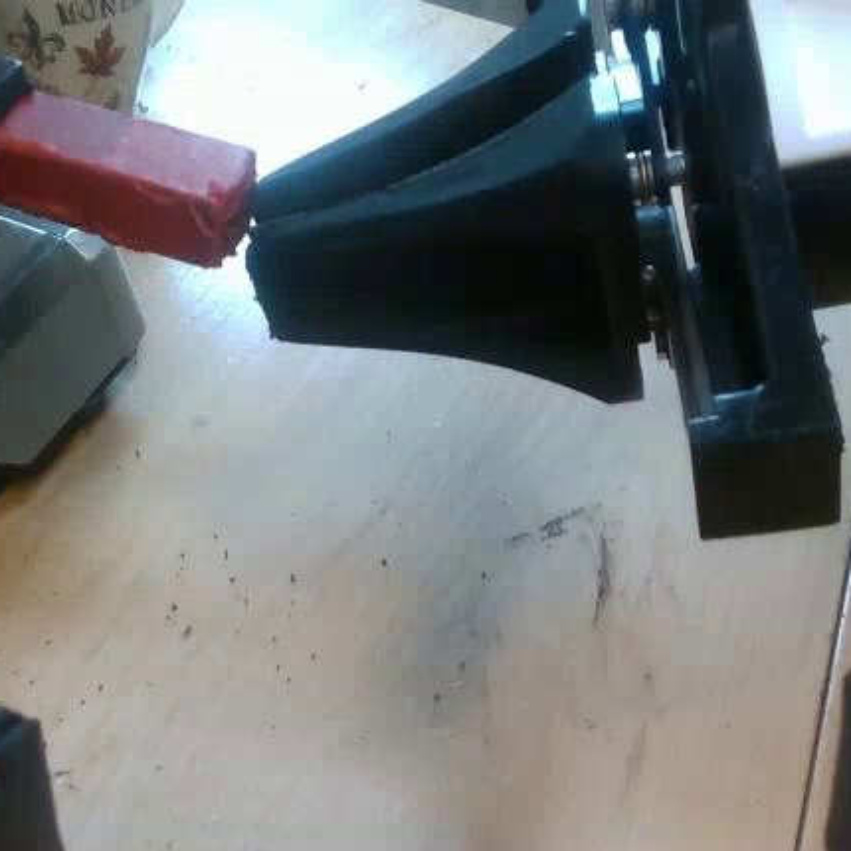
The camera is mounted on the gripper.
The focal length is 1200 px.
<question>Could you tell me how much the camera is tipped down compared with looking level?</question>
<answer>44°</answer>
